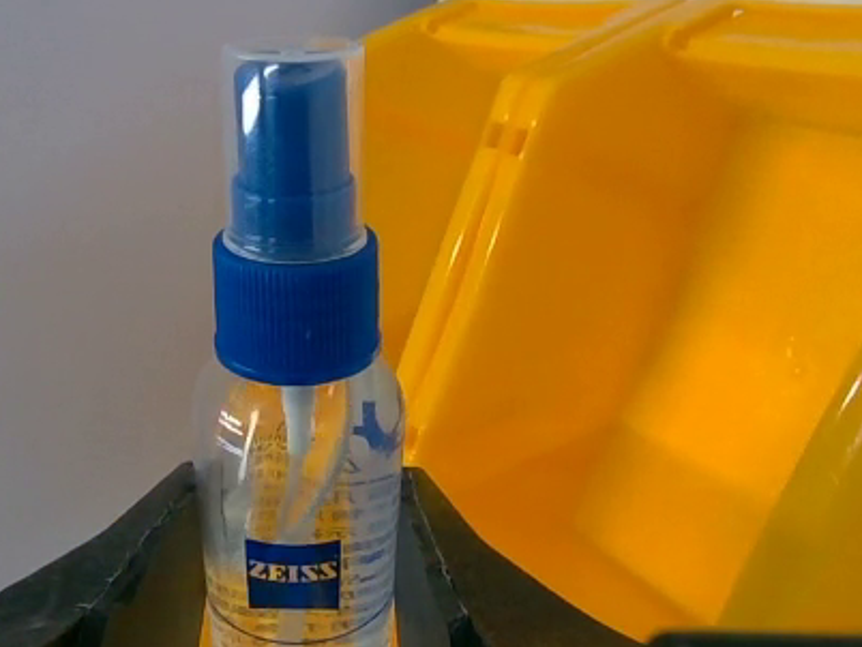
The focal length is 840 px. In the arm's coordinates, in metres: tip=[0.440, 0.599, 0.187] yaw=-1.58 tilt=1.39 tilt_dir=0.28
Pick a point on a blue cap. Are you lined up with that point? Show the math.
Blue cap: pixel (294, 251)
Spot straight below the gripper: (777, 559)
Gap right in the image ~ 0.044 m (measured in the arm's xy plane; from this camera angle, the point appears left of the landing spot)
Gap up in the image ~ 0.018 m
Image right, in the arm's axes = (cos(yaw), sin(yaw)) = (cos(-1.58), sin(-1.58)) = (-0.009, -1.000)
Image up, in the arm's axes = (-sin(yaw), cos(yaw)) = (1.000, -0.009)
Move = gap right * image right + gap up * image up = 0.044 * (-0.009, -1.000) + 0.018 * (1.000, -0.009) = (0.018, -0.044) m
New position = tip + move = (0.440, 0.599) + (0.018, -0.044) = (0.458, 0.555) m
Distance to move = sqrt(0.018**2 + (-0.044)**2) = 0.048 m
Lined up (within 0.02 m)? 0.048 >= 0.02, so no
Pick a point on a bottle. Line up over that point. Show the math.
Bottle: pixel (299, 397)
Spot straight below the gripper: (777, 559)
Gap right in the image ~ 0.033 m (measured in the arm's xy plane; from this camera angle, the point appears left of the landing spot)
Gap up in the image ~ 0.003 m
Image right, in the arm's axes = (cos(yaw), sin(yaw)) = (cos(-1.58), sin(-1.58)) = (-0.009, -1.000)
Image up, in the arm's axes = (-sin(yaw), cos(yaw)) = (1.000, -0.009)
Move = gap right * image right + gap up * image up = 0.033 * (-0.009, -1.000) + 0.003 * (1.000, -0.009) = (0.003, -0.033) m
New position = tip + move = (0.440, 0.599) + (0.003, -0.033) = (0.443, 0.566) m
Distance to move = sqrt(0.003**2 + (-0.033)**2) = 0.033 m
Lined up before the move (within 0.02 m)? 0.033 >= 0.02, so no
